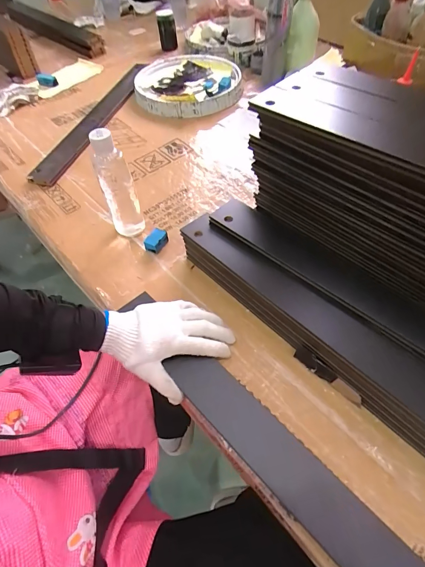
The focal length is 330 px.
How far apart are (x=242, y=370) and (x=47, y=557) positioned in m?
0.282

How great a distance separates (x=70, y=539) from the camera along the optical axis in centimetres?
35.8

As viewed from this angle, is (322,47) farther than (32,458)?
Yes

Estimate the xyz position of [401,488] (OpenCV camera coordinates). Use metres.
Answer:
(0.210, 0.227, 0.362)

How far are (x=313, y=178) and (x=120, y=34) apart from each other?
2.874 ft

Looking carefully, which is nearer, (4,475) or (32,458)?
(4,475)

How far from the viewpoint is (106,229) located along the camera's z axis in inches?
24.09

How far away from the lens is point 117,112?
0.793 meters

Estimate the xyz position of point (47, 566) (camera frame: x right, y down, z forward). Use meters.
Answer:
(-0.159, 0.273, 0.314)

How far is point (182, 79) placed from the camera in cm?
82.8

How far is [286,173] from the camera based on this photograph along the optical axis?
1.707 feet

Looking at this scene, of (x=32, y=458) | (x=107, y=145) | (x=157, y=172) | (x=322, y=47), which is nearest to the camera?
(x=32, y=458)

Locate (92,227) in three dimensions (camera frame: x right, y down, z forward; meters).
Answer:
(-0.228, -0.106, 0.620)

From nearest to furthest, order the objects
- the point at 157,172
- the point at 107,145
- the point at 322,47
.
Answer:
1. the point at 107,145
2. the point at 157,172
3. the point at 322,47

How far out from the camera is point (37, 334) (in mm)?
368

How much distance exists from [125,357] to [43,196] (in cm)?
41.9

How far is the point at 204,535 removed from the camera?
433 mm

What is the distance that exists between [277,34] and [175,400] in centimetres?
80.2

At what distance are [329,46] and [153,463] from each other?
1078mm

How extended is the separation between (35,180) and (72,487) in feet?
1.833

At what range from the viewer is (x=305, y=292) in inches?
18.75

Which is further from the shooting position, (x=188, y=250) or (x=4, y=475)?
(x=188, y=250)

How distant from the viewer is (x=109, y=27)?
0.970 meters
